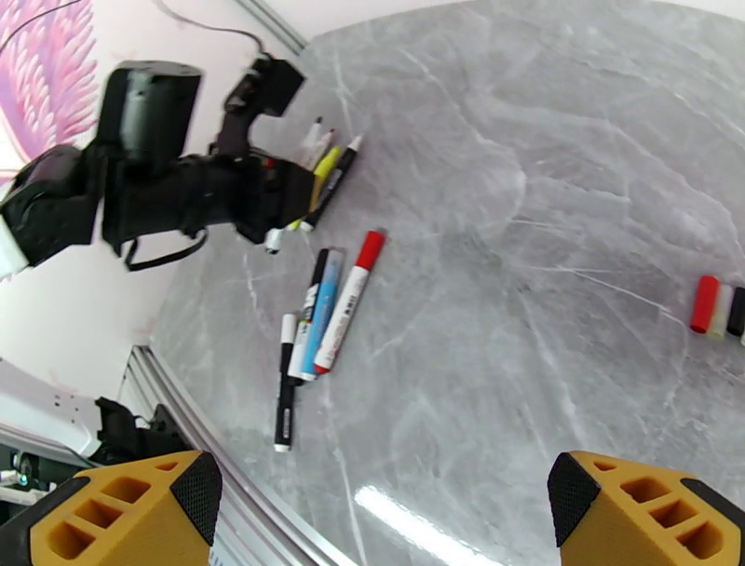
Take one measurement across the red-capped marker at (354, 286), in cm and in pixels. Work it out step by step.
Actual span ≈ 14.9 cm
Edge pixels: (318, 374), (378, 230)
Span in pixels = √((378 - 318)² + (374 - 230)²) = 156 px
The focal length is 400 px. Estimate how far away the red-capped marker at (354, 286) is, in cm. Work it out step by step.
Depth = focal length · actual span / span in pixels = 400 · 14.9 / 156 = 38.2 cm
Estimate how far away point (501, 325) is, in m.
0.29
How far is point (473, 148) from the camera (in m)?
0.37
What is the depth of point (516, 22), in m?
0.40
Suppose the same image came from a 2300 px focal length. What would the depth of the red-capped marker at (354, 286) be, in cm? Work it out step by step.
Depth = focal length · actual span / span in pixels = 2300 · 14.9 / 156 = 219.7 cm
